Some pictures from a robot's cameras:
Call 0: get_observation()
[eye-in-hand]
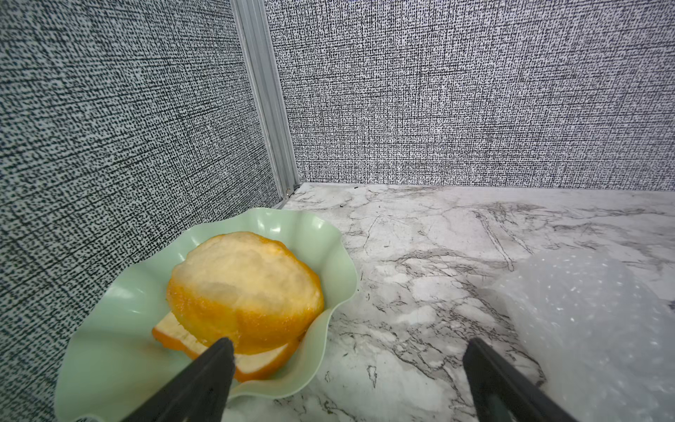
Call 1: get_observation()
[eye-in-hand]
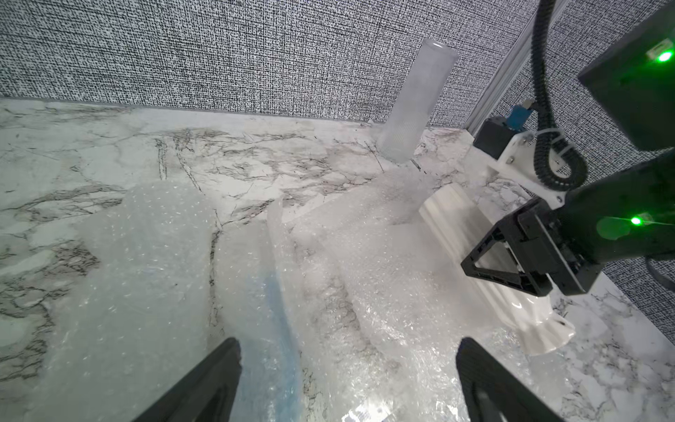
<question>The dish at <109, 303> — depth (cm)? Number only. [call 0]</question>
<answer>20.5</answer>
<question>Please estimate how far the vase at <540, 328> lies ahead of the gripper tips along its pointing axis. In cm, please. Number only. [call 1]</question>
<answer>9.0</answer>
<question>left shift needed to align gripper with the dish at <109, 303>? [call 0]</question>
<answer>yes</answer>
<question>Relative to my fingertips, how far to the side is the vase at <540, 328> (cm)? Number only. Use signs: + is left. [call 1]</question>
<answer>-18.3</answer>
